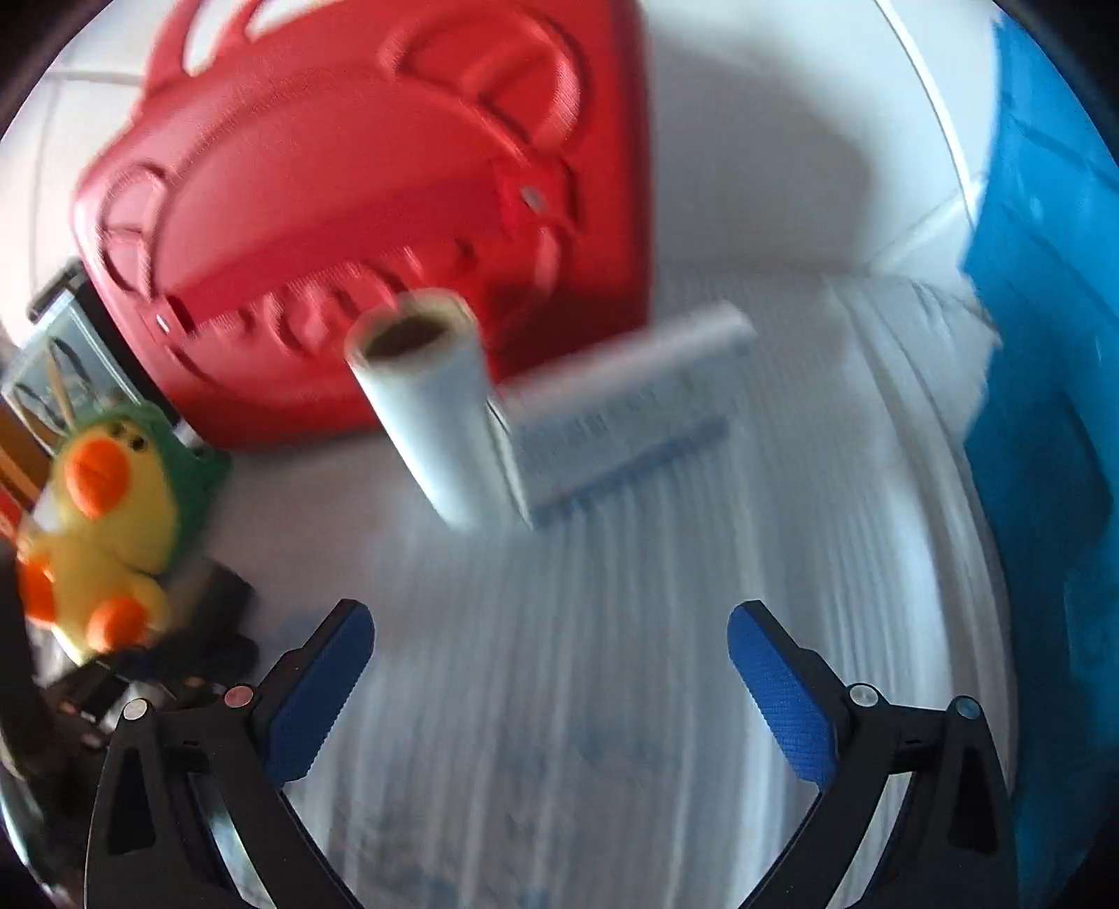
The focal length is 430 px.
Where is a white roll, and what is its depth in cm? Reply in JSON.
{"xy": [417, 361], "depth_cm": 12.4}
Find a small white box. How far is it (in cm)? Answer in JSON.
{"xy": [615, 408], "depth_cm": 15.7}
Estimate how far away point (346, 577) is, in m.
0.186
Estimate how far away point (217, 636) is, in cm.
15.3
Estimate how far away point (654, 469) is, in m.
0.203
